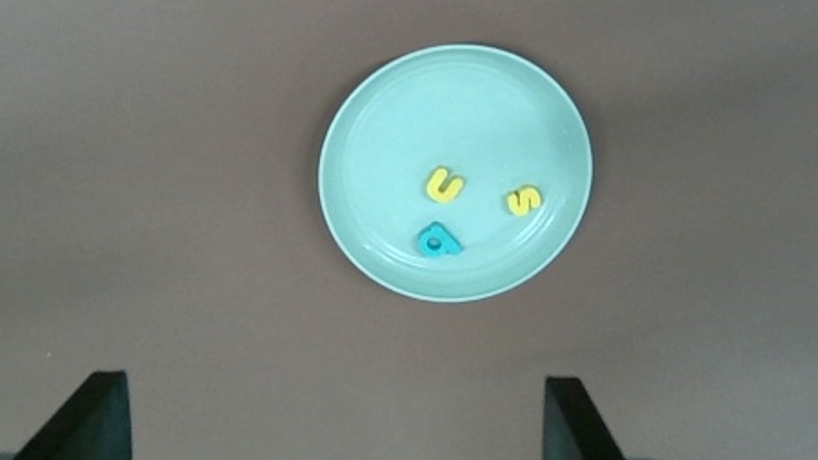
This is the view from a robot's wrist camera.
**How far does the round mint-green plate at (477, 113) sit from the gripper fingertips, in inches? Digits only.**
14.4

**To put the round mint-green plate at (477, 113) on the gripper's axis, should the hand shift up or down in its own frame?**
up

